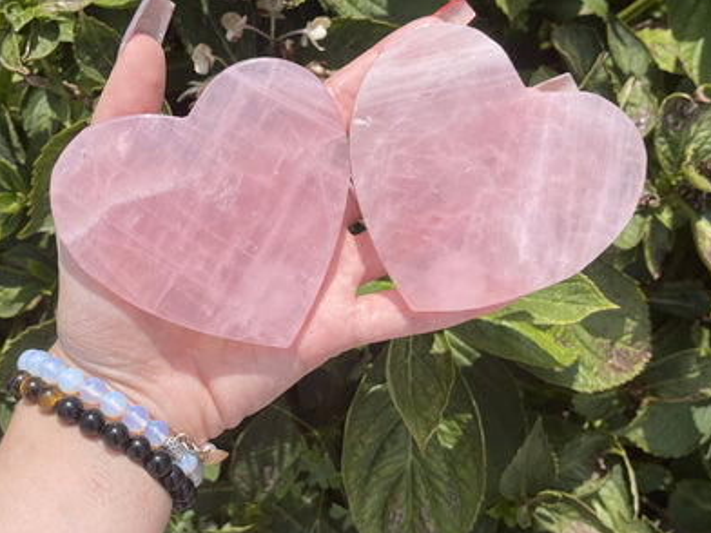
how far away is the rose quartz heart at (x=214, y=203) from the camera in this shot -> 0.546 m
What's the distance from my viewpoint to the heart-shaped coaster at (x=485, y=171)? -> 0.547 m
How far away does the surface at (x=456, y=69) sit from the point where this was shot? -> 0.551 m
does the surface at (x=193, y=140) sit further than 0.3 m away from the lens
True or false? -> true
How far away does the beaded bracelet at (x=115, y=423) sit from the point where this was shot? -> 0.539 m
